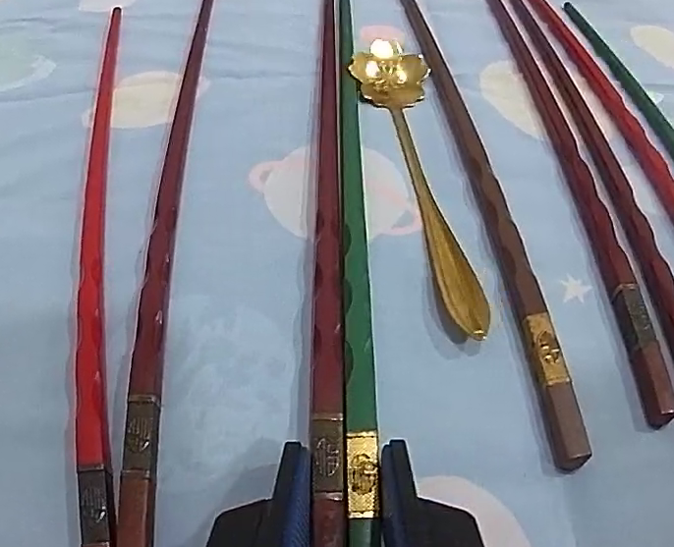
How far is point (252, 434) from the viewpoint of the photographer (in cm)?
13.3

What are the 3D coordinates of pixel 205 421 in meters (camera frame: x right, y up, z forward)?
(-0.030, -0.034, 0.134)

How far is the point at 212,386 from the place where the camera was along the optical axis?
0.456 ft

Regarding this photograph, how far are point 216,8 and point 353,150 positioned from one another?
0.110 m

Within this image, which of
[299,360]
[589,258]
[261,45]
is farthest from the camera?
[261,45]

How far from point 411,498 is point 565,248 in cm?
9.9

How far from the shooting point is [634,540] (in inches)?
4.65

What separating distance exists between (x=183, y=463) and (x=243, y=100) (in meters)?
0.125

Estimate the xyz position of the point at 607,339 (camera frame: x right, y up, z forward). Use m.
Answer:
(0.073, -0.017, 0.150)

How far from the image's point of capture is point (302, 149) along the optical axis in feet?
0.613

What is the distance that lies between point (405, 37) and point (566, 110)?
70mm

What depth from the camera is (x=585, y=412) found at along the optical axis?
137 millimetres

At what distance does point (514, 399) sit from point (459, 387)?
0.55 inches

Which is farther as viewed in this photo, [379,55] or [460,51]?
[460,51]

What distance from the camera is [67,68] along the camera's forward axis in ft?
0.697

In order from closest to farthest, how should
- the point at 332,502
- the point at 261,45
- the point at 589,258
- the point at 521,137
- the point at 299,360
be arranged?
the point at 332,502 < the point at 299,360 < the point at 589,258 < the point at 521,137 < the point at 261,45

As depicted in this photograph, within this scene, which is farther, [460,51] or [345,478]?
[460,51]

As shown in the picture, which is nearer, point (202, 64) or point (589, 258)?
point (589, 258)

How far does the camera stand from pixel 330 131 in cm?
19.0

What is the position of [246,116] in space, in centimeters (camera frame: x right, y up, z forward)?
(-3.0, 5.2, 19.5)

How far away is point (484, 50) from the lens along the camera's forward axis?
22.6cm

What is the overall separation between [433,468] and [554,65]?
169 mm

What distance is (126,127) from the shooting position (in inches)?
7.55
